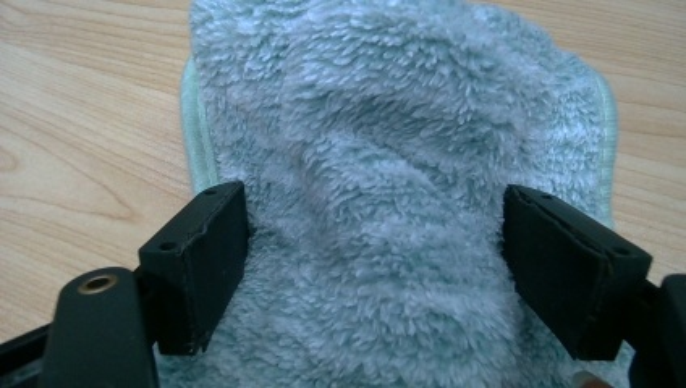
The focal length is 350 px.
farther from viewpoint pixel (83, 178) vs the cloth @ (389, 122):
pixel (83, 178)
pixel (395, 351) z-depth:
7.5 cm
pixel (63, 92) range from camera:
13.6 cm
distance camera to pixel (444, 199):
9.0 cm
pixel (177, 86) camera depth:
13.9 cm
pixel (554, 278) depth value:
7.3 cm
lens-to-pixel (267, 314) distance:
8.2 cm
